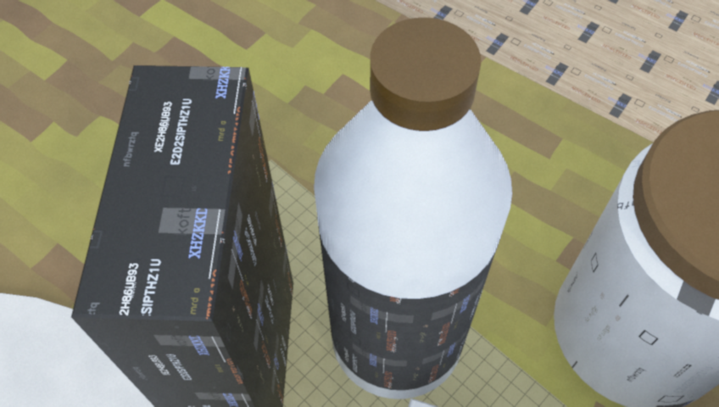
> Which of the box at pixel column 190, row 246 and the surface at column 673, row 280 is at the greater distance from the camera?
the surface at column 673, row 280
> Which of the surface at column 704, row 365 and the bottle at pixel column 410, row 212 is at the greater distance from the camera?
the surface at column 704, row 365
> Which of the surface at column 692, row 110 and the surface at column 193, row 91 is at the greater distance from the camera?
the surface at column 692, row 110
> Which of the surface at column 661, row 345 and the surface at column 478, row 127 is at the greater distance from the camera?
the surface at column 661, row 345
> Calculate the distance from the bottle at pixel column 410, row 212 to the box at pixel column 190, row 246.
6.6 cm
